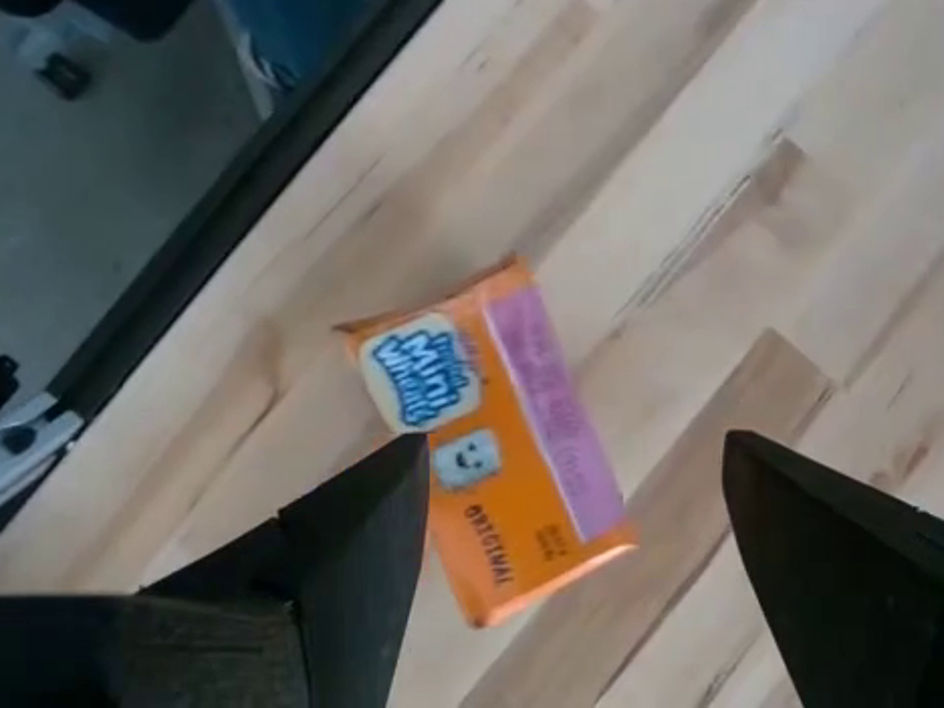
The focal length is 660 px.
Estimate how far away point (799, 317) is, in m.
0.271
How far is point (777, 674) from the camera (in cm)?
27.4
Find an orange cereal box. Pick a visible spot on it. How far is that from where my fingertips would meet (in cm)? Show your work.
Where the fingertips would meet: at (586, 458), depth ≈ 10.9 cm
Orange cereal box: at (487, 440), depth ≈ 13.8 cm
Ahead = object depth - fingertip depth = 13.8 - 10.9 = 2.9 cm
Right of the fingertips ≈ -1.8 cm
Down from the fingertips ≈ 0.1 cm
Straight-line distance = sqrt(ahead^2 + right^2 + down^2) = sqrt(2.9^2 + (-1.8)^2 + 0.1^2) = 3.4 cm
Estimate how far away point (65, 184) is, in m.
0.896
